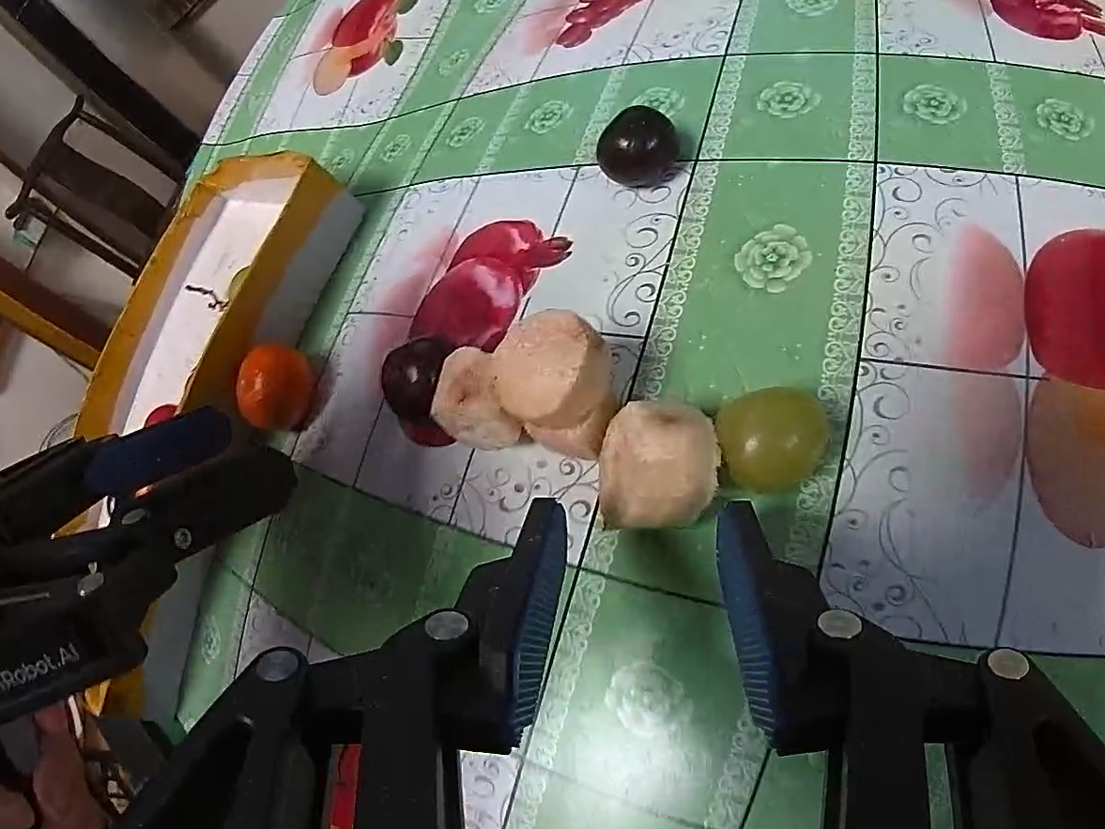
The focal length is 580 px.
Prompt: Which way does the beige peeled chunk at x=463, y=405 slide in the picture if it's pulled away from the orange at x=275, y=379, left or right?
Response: right

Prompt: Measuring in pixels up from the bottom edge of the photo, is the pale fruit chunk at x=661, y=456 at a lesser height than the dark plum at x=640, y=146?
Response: yes

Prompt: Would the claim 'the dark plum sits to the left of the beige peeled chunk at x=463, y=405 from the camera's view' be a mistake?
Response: yes

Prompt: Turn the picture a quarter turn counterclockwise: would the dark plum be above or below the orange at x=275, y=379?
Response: above

